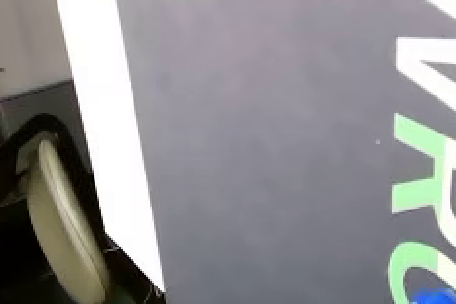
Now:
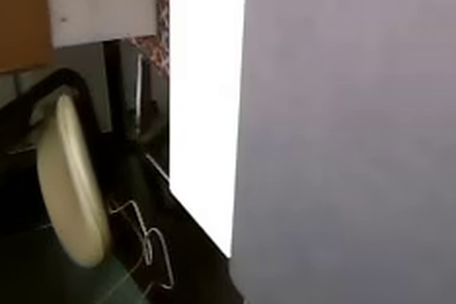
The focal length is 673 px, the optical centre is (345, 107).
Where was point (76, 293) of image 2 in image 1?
out of view
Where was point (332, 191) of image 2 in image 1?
[229, 218]
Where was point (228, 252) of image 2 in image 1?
[163, 288]
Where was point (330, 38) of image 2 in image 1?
[195, 63]
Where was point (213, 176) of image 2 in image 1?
[134, 214]
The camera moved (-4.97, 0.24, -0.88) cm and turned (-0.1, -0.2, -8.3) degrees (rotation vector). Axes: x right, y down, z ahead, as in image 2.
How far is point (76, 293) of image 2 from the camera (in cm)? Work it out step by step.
In image 1: out of view, so can't triangulate
Depth by eye ≈ 251.9 cm
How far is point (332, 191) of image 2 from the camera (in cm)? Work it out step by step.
In image 1: (229, 218)
Lens distortion: small
With the camera's turn undone = (229, 218) rotated by (0.1, 0.2, 8.3) degrees = (217, 199)
Disparity in x = 217 − 332 = -115 px
Pixels from centre = 217 − 345 = -128 px
Depth = (focal length × move right − pixels from centre × move ahead) ÷ disparity = (673 × (-4.97) − (-128) × (-0.88)) ÷ (-115) = (-3344.81 − 112.64) ÷ (-115) = -3457.45 ÷ (-115) = 30.1 cm
